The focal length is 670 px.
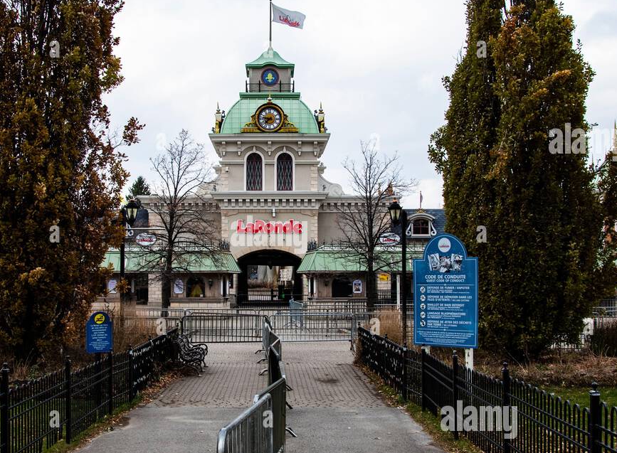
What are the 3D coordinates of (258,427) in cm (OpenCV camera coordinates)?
(-43, 172, 567)

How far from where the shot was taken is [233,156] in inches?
1937

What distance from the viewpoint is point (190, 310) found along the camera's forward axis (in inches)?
1177

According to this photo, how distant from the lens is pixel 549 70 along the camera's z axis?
628 inches

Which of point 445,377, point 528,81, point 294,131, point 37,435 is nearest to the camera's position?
point 37,435

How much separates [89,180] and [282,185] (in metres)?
34.9

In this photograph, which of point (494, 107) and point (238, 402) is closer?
point (238, 402)

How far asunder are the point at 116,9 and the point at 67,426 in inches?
419

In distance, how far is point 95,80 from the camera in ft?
49.8

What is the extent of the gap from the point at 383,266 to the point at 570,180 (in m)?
28.6

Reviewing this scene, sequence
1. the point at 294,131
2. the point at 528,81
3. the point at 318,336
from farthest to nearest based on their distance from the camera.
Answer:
the point at 294,131 > the point at 318,336 > the point at 528,81

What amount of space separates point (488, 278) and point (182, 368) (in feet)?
26.3

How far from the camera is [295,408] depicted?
41.7ft

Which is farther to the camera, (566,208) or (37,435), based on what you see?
(566,208)

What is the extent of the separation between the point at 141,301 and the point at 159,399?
35314 mm

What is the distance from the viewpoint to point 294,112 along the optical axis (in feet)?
166

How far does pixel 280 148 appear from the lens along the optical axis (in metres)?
49.3

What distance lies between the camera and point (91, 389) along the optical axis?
10347mm

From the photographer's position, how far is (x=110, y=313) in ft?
61.3

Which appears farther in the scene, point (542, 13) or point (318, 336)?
point (318, 336)

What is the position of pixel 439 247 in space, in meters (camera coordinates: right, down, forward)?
(2.30, 0.37, 12.02)

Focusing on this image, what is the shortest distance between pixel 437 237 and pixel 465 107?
20.2 ft

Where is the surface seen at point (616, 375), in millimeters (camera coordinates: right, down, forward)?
(6421, 3116, 14298)
